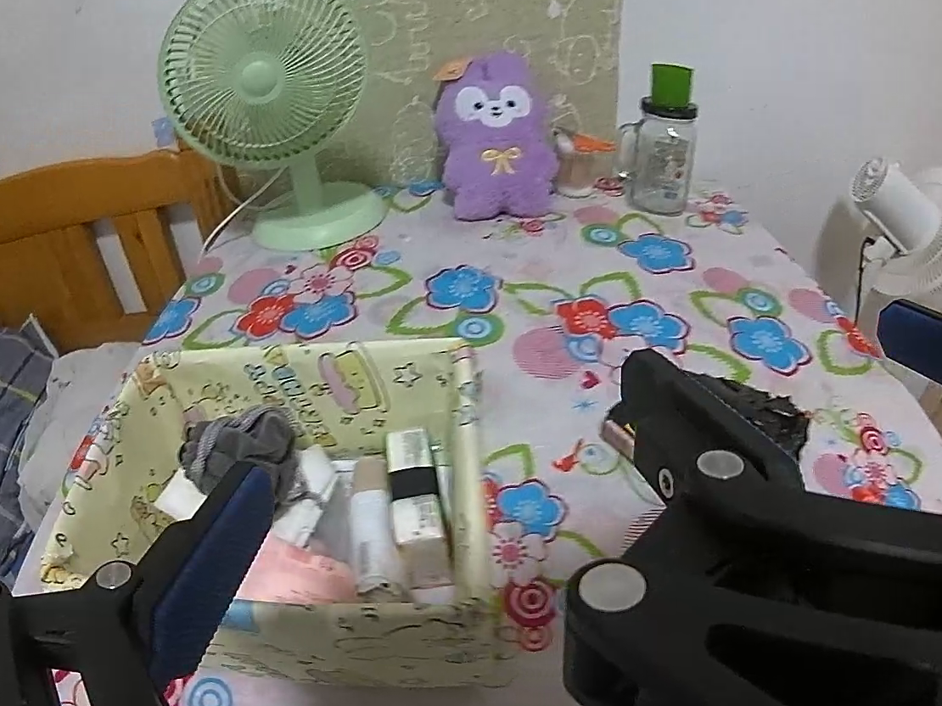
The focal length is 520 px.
Q1. Which sits closer to the camera, the green desk fan or the wooden headboard, in this frame?
A1. green desk fan

Q2. How wide is the purple plush from the gripper's point of view? Use centimeters. Just the number.
A2. 12.6

Q3. How far is the purple plush from me, looking through this camera? Use centimeters. Just the number.
A3. 58.8

